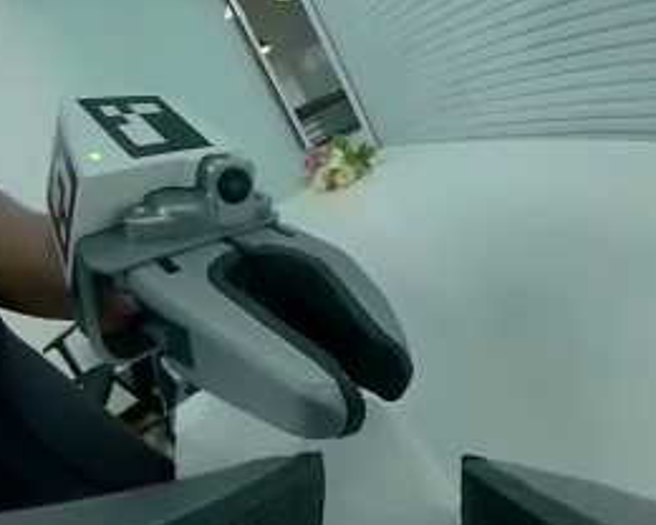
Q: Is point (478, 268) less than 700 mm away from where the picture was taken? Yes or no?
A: Yes
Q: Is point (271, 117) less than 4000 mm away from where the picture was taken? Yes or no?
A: Yes
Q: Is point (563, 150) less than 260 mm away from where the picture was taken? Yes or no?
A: No
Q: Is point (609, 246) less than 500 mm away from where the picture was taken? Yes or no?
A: Yes
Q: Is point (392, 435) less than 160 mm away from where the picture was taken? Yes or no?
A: No
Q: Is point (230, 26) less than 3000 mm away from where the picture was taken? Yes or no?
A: Yes
